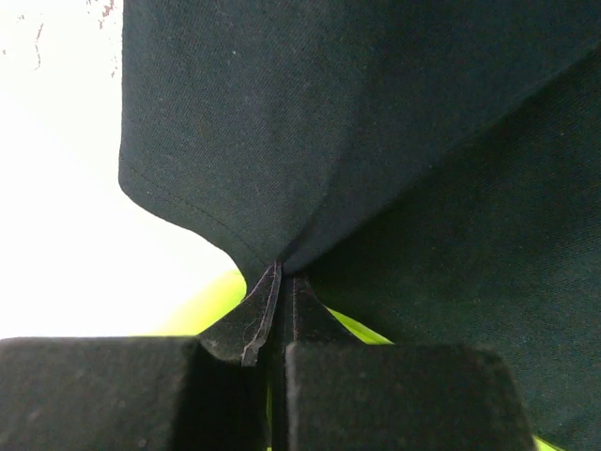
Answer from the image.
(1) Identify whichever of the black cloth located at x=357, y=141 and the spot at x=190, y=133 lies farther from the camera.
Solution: The spot at x=190, y=133.
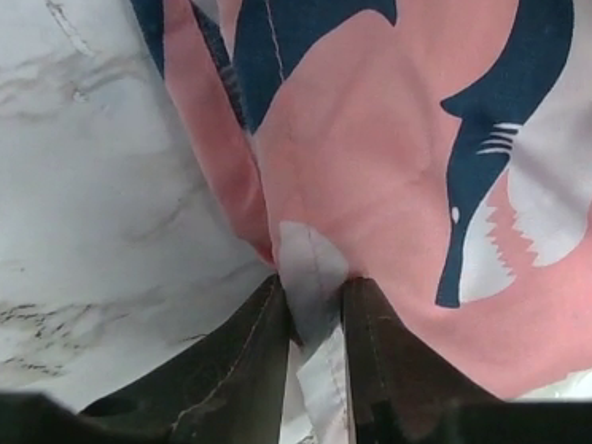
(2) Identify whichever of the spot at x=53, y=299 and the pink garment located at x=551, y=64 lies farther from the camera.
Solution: The pink garment located at x=551, y=64.
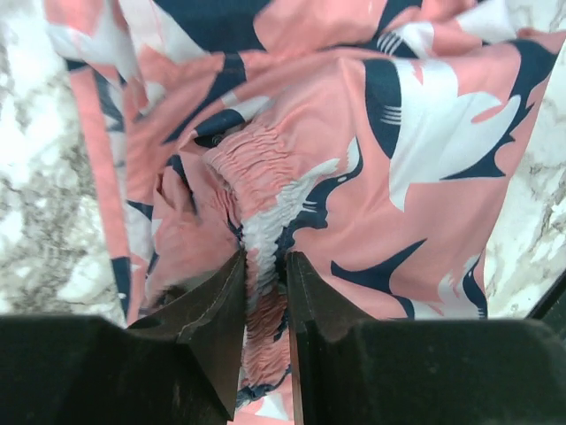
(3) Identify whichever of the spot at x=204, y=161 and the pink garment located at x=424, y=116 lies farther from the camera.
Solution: The pink garment located at x=424, y=116.
